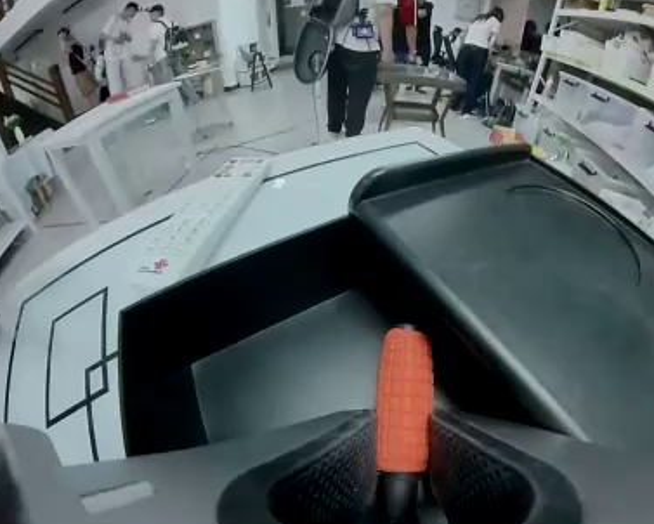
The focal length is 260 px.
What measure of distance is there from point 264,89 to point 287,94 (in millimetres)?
695

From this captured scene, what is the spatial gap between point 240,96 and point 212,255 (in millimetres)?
4665

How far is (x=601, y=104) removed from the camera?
0.929 m

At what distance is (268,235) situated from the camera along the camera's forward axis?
228mm

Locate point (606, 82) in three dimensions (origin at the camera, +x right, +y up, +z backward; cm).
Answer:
(202.4, 150.6, -107.3)

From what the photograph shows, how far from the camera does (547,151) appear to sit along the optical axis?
1565 millimetres

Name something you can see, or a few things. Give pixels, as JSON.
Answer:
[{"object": "screwdriver", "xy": [406, 412]}]

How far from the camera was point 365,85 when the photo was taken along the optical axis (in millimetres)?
1717

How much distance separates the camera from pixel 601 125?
986mm

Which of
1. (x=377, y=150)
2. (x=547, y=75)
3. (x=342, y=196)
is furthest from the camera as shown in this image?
(x=547, y=75)

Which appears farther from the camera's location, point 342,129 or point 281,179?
point 342,129

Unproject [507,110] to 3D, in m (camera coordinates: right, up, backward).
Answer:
(2.033, 1.900, -2.412)

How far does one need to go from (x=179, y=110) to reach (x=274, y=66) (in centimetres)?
528.0

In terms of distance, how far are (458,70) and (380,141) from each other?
12.198ft

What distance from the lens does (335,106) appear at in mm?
2024

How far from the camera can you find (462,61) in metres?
2.613

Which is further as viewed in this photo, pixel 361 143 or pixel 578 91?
pixel 578 91

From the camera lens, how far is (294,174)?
290 millimetres
